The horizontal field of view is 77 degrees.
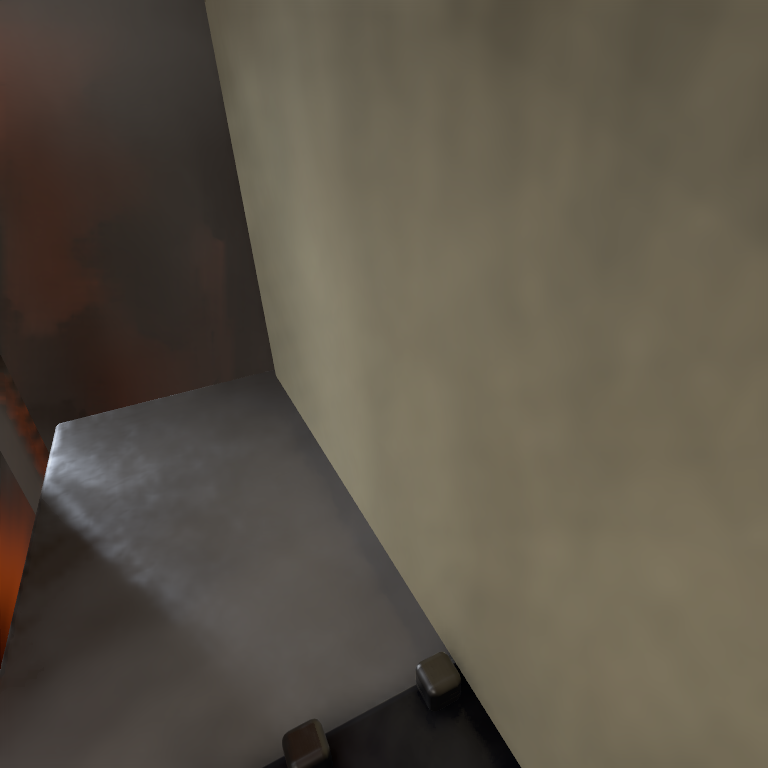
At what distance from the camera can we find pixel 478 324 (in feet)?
0.91

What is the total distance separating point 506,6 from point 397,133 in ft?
0.37

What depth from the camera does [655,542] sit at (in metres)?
0.20

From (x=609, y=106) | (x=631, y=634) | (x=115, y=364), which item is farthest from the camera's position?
(x=115, y=364)

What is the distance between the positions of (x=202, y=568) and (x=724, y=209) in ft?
2.25

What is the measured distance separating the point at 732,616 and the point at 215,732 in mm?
491

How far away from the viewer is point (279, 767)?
420 mm

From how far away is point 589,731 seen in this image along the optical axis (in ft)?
0.93

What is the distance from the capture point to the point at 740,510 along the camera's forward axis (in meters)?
0.16

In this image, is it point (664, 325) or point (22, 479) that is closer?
point (664, 325)

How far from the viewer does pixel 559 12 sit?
0.580ft

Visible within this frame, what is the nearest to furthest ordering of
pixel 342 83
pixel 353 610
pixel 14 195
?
pixel 342 83, pixel 353 610, pixel 14 195

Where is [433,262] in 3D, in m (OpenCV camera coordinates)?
(0.031, -0.077, 0.305)

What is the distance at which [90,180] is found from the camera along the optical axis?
1.48m

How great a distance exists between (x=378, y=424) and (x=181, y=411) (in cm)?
67.9

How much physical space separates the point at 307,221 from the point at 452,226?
0.29 m

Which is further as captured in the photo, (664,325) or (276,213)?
(276,213)

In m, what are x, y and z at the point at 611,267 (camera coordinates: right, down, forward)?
(0.087, -0.045, 0.185)

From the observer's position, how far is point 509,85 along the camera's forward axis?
208mm

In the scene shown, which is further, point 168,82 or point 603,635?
point 168,82

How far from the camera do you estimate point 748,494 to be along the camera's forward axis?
0.523 feet

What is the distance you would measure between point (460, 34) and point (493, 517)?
0.27m

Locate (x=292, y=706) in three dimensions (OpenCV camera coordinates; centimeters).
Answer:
(-9.3, 32.8, 49.2)
